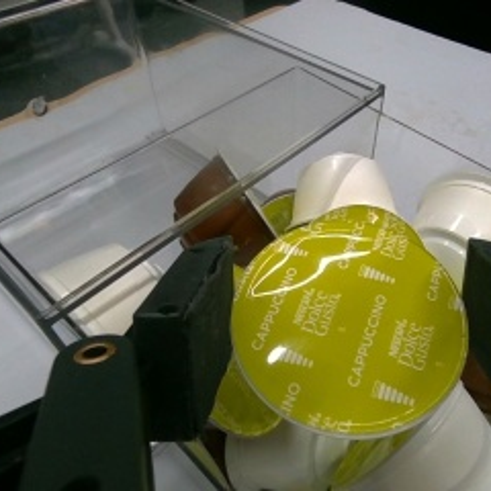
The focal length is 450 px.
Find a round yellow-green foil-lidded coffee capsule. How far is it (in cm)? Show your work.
Location: (350, 326)
Edges: (262, 396), (435, 262)
Apparent size = √((435 − 262)² + (396 − 262)²) = 219 px
Physical size ≈ 4.7 cm
Depth = focal length × physical size / apparent size = 450 × 4.7 / 219 = 9.7 cm
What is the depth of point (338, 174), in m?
0.203
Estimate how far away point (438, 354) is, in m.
0.092
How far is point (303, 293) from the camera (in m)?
0.096
